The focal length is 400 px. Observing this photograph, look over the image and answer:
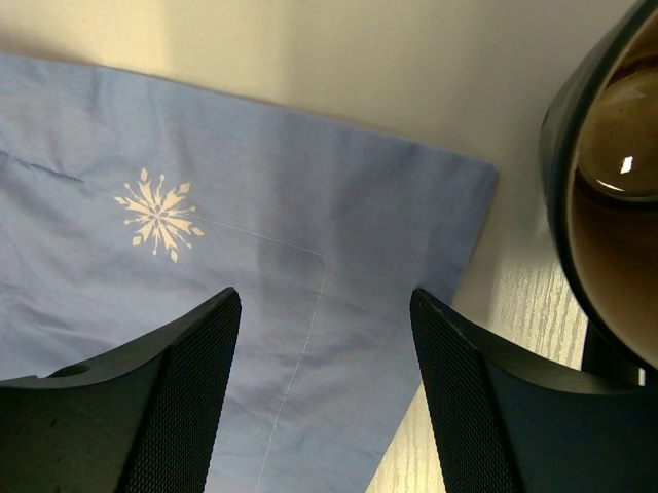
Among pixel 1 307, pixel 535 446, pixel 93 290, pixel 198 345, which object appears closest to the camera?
pixel 535 446

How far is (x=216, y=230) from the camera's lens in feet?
0.531

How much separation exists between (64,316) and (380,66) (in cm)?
18.8

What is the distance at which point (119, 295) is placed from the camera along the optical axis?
18.5 centimetres

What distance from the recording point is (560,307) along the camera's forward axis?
0.133 meters

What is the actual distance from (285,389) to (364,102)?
123 millimetres

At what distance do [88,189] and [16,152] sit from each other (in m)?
0.039

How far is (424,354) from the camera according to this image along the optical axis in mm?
128

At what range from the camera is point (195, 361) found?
100 millimetres

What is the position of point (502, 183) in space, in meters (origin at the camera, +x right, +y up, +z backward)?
(0.054, 0.020, -0.126)

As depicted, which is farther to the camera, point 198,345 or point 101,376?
point 198,345

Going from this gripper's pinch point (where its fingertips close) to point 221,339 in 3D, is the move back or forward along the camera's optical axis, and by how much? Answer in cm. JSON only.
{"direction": "back", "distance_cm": 2.7}

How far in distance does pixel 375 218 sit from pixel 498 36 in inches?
2.59

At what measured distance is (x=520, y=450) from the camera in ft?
0.210

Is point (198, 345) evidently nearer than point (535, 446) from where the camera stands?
No

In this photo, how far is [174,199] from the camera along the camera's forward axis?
0.164 meters

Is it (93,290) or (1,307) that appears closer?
(93,290)

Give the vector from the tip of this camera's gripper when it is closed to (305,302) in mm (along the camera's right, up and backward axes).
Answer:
(-7, -4, -10)

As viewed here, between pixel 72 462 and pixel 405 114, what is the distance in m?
0.120

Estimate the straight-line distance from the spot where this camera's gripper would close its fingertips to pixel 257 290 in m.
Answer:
0.031

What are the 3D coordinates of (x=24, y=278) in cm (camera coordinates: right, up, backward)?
(-15.2, -1.6, -19.8)

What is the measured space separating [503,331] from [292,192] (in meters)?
0.090

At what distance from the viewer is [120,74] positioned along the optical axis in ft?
0.504

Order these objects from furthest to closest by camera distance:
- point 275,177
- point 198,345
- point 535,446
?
point 275,177
point 198,345
point 535,446

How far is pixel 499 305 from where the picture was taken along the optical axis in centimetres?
13.8

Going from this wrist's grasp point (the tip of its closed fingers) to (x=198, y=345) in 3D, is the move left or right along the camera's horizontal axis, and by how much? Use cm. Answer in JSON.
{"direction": "left", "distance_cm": 3.1}

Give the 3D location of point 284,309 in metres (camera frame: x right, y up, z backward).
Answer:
(-0.019, -0.026, -0.164)
